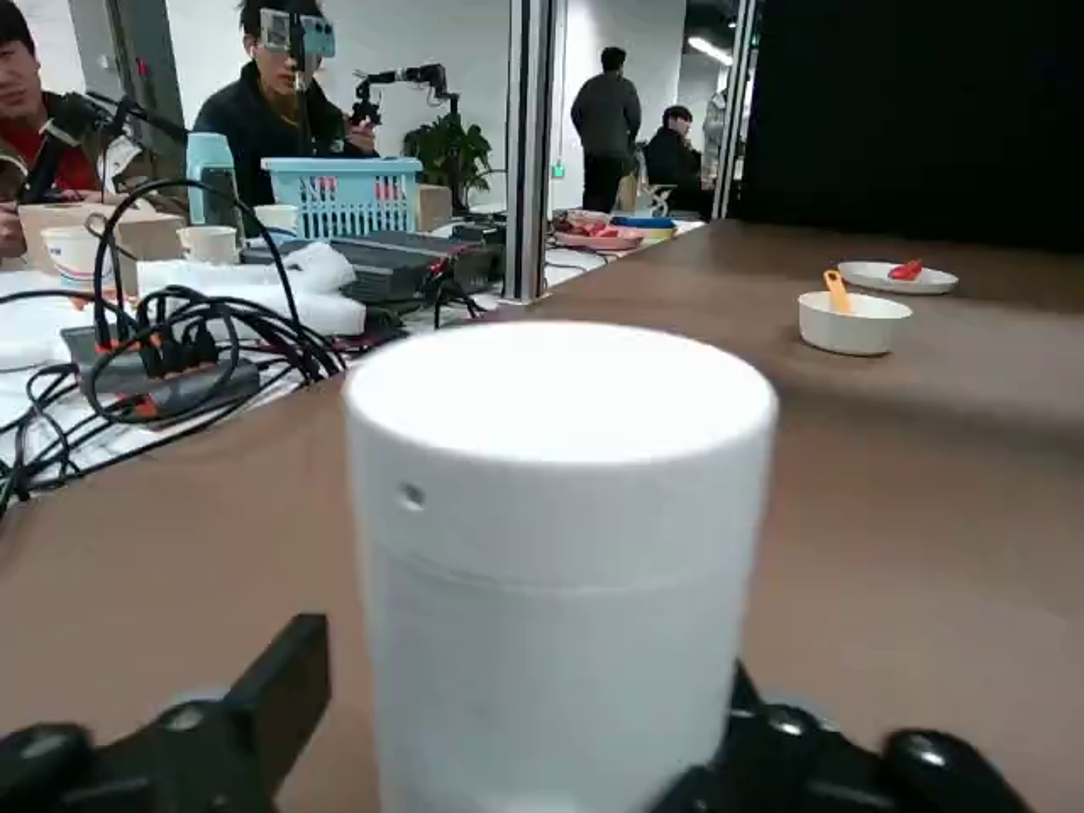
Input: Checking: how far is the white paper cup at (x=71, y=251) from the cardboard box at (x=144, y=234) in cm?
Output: 8.2 cm
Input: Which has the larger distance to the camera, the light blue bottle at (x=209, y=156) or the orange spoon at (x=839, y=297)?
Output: The light blue bottle
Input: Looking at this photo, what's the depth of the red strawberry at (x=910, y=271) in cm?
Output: 108.7 cm
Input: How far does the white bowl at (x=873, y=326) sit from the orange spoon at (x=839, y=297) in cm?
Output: 9.1 cm
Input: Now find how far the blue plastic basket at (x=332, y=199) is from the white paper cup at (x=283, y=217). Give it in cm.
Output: 10.1 cm
